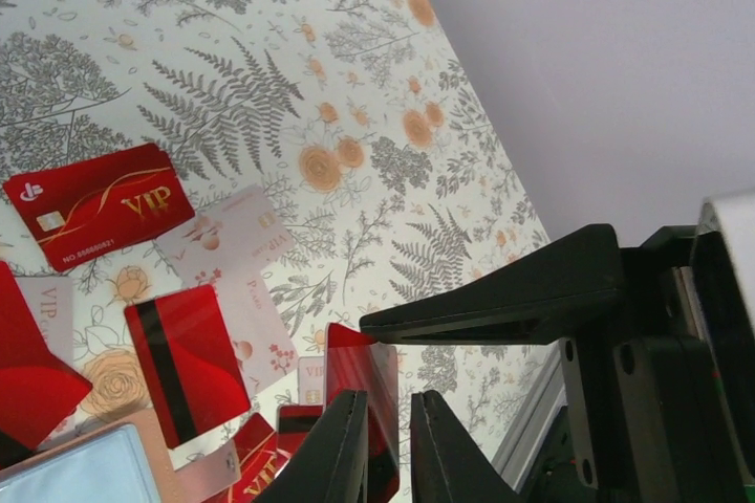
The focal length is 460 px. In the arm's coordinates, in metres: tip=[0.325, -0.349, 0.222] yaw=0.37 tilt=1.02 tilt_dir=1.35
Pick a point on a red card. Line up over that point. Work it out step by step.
Red card: at (98, 204)
Where the gripper would land: (133, 415)
Offset right in the image ≈ -0.039 m
Offset up in the image ≈ 0.114 m
Image right, in the arm's axes = (cos(yaw), sin(yaw)) = (cos(0.37), sin(0.37)) = (0.932, 0.362)
Image up, in the arm's axes = (-sin(yaw), cos(yaw)) = (-0.362, 0.932)
Move = offset right × image right + offset up × image up = -0.039 × (0.932, 0.362) + 0.114 × (-0.362, 0.932) = (-0.078, 0.092) m
Target = tip + move = (0.325, -0.349) + (-0.078, 0.092) = (0.247, -0.257) m
Distance to move = √((-0.078)² + 0.092²) = 0.121 m
Lined up to begin with (within 0.02 m)? 0.121 ≥ 0.02, so no
